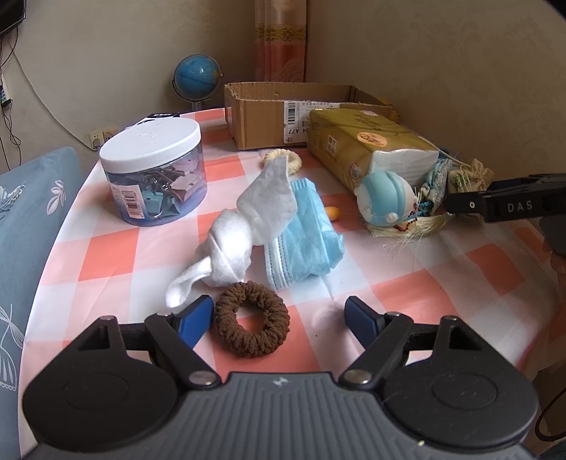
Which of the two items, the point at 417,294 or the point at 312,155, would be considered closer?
the point at 417,294

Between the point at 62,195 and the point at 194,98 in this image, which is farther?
the point at 194,98

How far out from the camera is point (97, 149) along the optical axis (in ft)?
3.561

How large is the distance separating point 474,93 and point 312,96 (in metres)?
0.288

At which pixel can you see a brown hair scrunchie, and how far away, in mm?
[252,328], 149 mm

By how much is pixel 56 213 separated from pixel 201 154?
0.648 metres

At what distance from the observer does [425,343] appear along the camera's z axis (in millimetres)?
88

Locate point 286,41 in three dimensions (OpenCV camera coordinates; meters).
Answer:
(0.024, -0.682, 0.733)

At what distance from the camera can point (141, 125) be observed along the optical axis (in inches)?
9.05

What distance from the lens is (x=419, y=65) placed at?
1.262 ft

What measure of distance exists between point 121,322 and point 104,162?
13.2 centimetres

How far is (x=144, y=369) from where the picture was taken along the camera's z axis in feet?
0.190

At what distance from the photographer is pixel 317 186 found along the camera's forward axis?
0.890ft

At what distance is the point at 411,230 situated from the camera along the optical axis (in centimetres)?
21.5

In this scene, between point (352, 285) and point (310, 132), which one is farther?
point (310, 132)

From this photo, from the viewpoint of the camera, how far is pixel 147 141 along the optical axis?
19.7 centimetres

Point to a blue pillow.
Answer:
(32,226)

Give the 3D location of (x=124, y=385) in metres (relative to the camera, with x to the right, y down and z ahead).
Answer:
(-0.039, 0.037, 0.050)

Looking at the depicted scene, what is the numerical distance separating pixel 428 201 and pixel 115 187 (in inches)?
11.35

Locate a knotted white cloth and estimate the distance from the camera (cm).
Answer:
[247,226], 16.1 cm
